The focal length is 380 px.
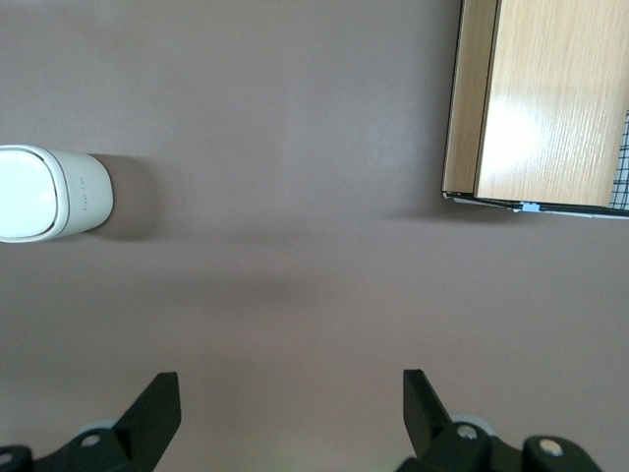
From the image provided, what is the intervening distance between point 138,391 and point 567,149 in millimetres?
766

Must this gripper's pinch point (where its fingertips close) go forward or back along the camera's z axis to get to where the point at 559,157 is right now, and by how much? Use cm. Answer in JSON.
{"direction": "forward", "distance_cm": 27.0}

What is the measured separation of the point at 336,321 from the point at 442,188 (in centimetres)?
27.8

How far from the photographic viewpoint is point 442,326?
2.086ft

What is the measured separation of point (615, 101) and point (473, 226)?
0.246 metres

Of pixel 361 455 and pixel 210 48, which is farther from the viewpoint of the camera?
pixel 361 455

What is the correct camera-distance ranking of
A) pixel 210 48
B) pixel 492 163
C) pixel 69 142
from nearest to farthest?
pixel 492 163
pixel 210 48
pixel 69 142

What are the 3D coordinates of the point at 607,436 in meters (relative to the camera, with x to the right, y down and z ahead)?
(0.507, 0.350, 0.659)

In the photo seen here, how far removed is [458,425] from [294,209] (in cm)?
53.0

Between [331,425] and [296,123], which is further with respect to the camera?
[331,425]

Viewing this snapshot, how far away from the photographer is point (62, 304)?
2.174 ft

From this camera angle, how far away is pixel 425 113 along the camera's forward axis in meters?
0.576

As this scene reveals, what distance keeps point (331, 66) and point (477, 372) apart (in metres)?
0.557

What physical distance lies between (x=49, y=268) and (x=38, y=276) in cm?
2.6

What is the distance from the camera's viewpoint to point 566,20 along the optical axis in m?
0.401

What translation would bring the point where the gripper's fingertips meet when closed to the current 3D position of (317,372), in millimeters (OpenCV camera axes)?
(8, 184, 507)

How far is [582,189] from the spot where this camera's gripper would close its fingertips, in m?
0.429

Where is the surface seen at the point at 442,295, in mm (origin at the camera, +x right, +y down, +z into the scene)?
(205, 98, 626)

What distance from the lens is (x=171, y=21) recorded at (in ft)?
1.862

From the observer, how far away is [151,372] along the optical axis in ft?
2.222

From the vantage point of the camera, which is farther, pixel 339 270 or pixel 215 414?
pixel 215 414

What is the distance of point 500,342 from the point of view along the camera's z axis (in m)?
0.636

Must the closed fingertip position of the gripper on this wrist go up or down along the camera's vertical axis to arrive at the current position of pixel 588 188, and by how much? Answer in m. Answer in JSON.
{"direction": "up", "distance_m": 0.109}

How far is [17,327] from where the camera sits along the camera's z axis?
67.5 cm

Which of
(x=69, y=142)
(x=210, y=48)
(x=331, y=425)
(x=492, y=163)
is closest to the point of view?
(x=492, y=163)

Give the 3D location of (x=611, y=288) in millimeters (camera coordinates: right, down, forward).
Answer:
(477, 85, 611)

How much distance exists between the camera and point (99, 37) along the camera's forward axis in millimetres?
577
